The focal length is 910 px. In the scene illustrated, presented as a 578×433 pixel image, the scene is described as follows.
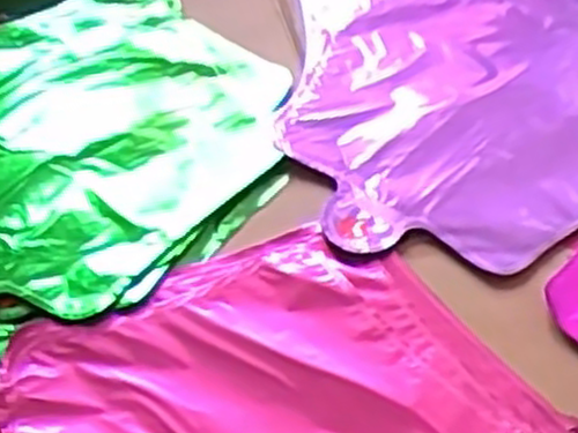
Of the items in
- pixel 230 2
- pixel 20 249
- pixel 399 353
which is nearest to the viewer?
pixel 399 353

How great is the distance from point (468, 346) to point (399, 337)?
0.113 feet

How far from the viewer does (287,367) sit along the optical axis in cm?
43.9

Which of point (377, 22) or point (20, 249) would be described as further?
point (377, 22)

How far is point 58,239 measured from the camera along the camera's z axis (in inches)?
19.45

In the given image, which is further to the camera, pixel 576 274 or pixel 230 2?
pixel 230 2

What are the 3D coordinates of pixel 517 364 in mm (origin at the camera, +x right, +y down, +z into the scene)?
(110, 72, 440)

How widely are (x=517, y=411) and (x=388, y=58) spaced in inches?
9.87

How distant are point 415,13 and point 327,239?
0.674 ft

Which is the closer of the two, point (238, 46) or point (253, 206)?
point (253, 206)

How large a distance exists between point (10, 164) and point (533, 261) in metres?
0.30

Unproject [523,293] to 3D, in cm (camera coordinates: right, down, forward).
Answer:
(12.0, 4.0, 46.7)

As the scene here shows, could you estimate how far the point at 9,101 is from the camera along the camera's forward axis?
0.58 metres

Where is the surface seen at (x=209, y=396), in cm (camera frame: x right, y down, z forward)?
(-3.8, 8.6, 43.1)

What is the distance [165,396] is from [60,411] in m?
0.05

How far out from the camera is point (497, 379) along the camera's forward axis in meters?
0.43

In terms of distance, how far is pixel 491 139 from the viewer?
0.53 metres

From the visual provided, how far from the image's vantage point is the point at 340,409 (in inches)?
16.66

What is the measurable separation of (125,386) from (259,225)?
118 millimetres

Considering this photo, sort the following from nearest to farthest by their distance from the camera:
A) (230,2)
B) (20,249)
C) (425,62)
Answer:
(20,249)
(425,62)
(230,2)

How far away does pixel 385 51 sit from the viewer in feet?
1.92

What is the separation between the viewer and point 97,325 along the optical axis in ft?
1.50

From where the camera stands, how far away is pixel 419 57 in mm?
581
